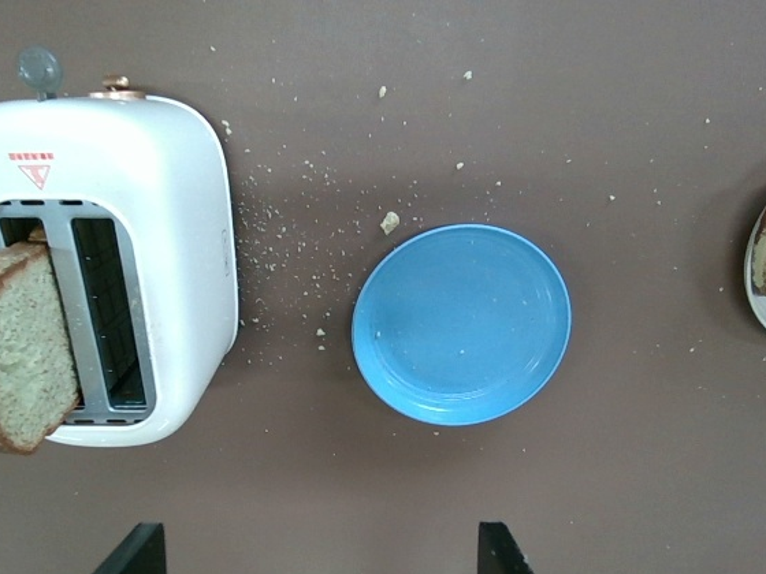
Is the white toaster lost if only the right half of the frame is kept?
(1) yes (2) no
1
Relative to the white toaster, is steering to the left a move toward or away from it?
(1) toward (2) away from
1
